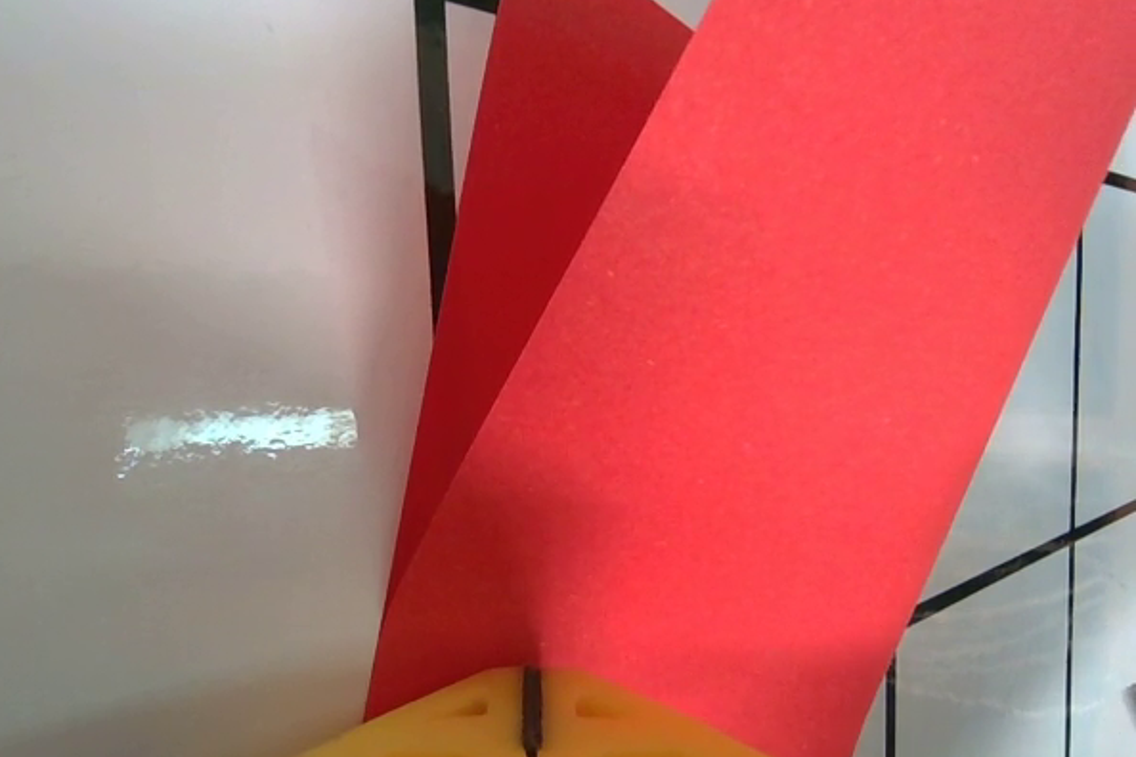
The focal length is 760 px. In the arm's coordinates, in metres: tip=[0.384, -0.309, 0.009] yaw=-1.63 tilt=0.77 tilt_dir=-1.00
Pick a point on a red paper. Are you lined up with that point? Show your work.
Red paper: pixel (697, 511)
Going straight down, the gripper lands at: (517, 698)
Gap right in the image ≈ 0.023 m
Gap up in the image ≈ 0.022 m
Image right, in the arm's axes = (cos(yaw), sin(yaw)) = (cos(-1.63), sin(-1.63)) = (-0.059, -0.998)
Image up, in the arm's axes = (-sin(yaw), cos(yaw)) = (0.998, -0.059)
Move = gap right × image right + gap up × image up = 0.023 × (-0.059, -0.998) + 0.022 × (0.998, -0.059) = (0.021, -0.024) m
Target = tip + move = (0.384, -0.309) + (0.021, -0.024) = (0.405, -0.333) m
Length of the move = √(0.021² + (-0.024)²) = 0.032 m
Lined up (within 0.02 m)? 0.032 ≥ 0.02, so no
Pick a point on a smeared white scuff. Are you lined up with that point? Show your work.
Smeared white scuff: pixel (270, 431)
Going straight down, the gripper lands at: (517, 698)
Gap right in the image ≈ -0.031 m
Gap up in the image ≈ 0.034 m
Image right, in the arm's axes = (cos(yaw), sin(yaw)) = (cos(-1.63), sin(-1.63)) = (-0.059, -0.998)
Image up, in the arm's axes = (-sin(yaw), cos(yaw)) = (0.998, -0.059)
Move = gap right × image right + gap up × image up = -0.031 × (-0.059, -0.998) + 0.034 × (0.998, -0.059) = (0.036, 0.029) m
Target = tip + move = (0.384, -0.309) + (0.036, 0.029) = (0.420, -0.280) m
Length of the move = √(0.036² + 0.029²) = 0.046 m
Lined up (within 0.02 m)? 0.046 ≥ 0.02, so no
